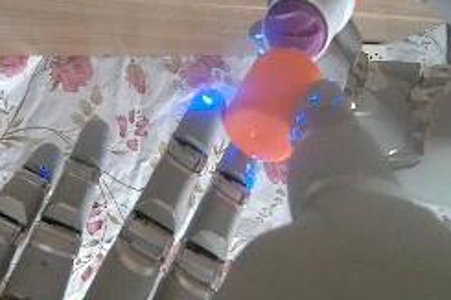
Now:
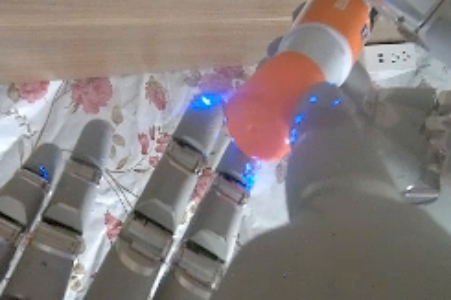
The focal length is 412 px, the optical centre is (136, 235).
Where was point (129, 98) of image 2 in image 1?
[109, 80]
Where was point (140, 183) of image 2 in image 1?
[117, 165]
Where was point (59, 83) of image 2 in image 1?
[39, 59]
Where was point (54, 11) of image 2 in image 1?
out of view
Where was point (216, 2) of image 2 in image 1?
out of view
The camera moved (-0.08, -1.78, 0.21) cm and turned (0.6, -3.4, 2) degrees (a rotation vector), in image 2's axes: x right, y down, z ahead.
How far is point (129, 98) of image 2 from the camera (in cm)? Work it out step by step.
In image 1: (109, 80)
Lens distortion: small, but non-square pixels can throw off triangulation
Estimated depth ≈ 59.5 cm
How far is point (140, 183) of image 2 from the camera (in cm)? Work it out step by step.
In image 1: (117, 165)
Lens distortion: small, but non-square pixels can throw off triangulation
Estimated depth ≈ 58.8 cm
